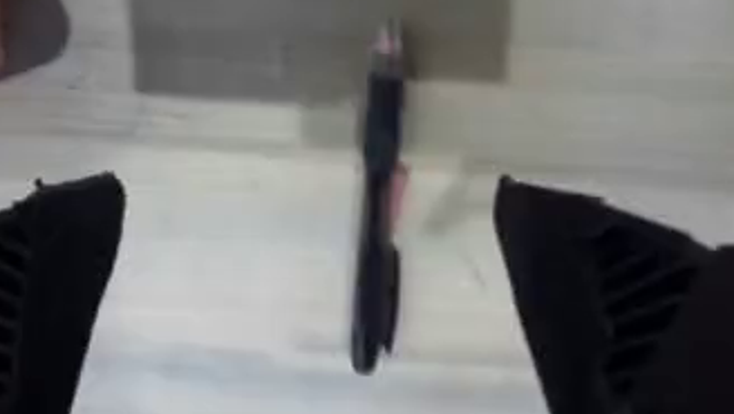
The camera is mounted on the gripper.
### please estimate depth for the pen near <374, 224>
28 cm

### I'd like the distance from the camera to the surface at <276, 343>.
33 cm

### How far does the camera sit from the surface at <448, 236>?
29 cm

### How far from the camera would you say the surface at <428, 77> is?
26 cm

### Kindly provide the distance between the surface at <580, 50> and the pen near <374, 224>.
9 cm

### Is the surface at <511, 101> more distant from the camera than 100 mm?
yes

